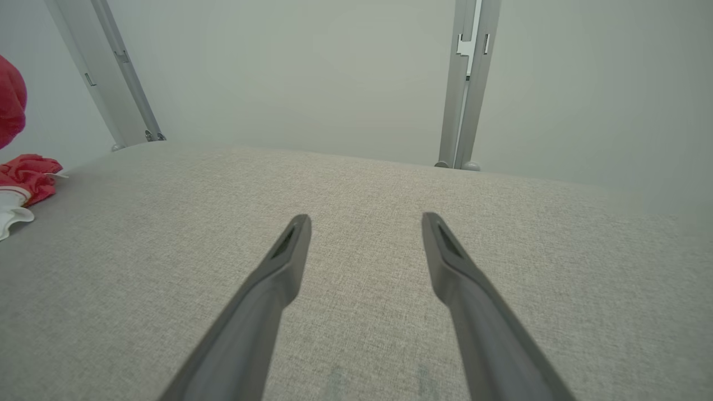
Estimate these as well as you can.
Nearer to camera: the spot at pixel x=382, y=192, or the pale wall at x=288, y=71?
It's the spot at pixel x=382, y=192.

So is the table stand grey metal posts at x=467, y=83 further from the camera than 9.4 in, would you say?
yes

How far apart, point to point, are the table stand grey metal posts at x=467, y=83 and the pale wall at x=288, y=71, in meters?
Close to 0.424 m.

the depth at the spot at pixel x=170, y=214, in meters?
Looks like 0.290 m.

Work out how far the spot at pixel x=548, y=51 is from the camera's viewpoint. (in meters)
Around 0.487 m.

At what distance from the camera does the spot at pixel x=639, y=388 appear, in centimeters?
Estimated at 13.9 cm.

